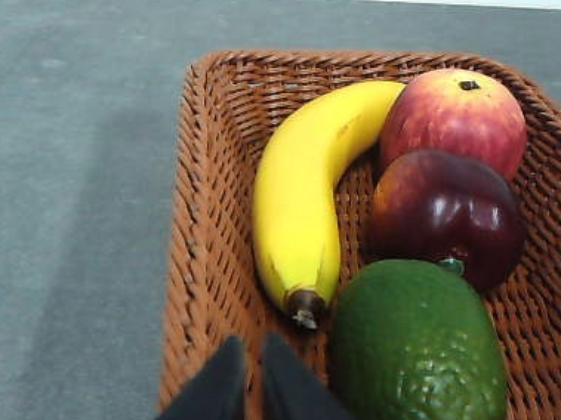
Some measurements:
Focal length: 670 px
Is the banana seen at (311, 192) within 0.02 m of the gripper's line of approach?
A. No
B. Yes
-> A. No
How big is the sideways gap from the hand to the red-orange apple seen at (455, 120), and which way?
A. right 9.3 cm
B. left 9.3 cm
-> A. right 9.3 cm
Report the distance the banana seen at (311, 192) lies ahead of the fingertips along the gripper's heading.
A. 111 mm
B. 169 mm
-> B. 169 mm
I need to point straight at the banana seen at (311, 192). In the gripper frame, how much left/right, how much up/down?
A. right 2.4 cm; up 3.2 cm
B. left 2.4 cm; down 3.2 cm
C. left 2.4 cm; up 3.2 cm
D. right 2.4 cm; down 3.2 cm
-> D. right 2.4 cm; down 3.2 cm
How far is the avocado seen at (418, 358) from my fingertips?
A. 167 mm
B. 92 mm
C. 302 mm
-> B. 92 mm
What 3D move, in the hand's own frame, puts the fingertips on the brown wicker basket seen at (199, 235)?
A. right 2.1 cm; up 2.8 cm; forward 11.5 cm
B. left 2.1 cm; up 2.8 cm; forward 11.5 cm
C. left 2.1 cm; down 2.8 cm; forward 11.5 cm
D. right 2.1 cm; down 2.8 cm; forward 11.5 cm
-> C. left 2.1 cm; down 2.8 cm; forward 11.5 cm
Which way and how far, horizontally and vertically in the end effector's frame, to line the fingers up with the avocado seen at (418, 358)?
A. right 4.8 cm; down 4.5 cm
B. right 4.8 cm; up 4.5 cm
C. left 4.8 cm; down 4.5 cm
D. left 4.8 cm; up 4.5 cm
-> A. right 4.8 cm; down 4.5 cm
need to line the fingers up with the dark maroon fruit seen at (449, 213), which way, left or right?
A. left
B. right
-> B. right
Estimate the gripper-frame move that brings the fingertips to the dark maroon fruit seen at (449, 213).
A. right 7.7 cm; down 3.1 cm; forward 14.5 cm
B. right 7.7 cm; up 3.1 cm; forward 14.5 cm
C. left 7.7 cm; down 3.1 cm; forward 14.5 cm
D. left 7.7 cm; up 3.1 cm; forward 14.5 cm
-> A. right 7.7 cm; down 3.1 cm; forward 14.5 cm
